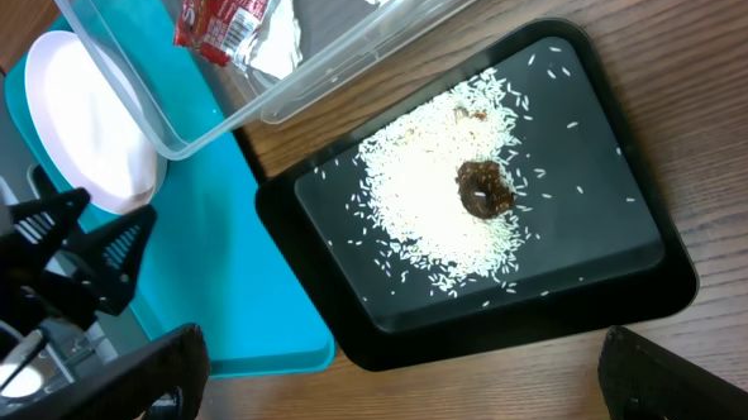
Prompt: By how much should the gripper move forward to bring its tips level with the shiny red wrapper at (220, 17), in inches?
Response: Looks like 9.1 inches.

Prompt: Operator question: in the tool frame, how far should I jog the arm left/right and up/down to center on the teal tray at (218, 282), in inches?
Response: In the gripper frame, pointing the fingers straight at the teal tray at (218, 282) calls for a shift of 8.1 inches to the left and 8.1 inches down.

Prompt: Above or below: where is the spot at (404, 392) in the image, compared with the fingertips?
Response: The spot at (404, 392) appears below the fingertips in the image.

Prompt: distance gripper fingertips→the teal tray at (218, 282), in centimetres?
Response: The teal tray at (218, 282) is 41.9 centimetres away.

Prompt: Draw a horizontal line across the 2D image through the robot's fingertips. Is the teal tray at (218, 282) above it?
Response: Yes.

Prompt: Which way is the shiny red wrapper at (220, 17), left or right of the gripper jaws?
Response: Pretty sure it's left.

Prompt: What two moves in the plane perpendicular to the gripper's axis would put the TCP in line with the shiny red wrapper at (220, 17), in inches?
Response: The gripper should go 4.9 inches to the left and 2.6 inches up.

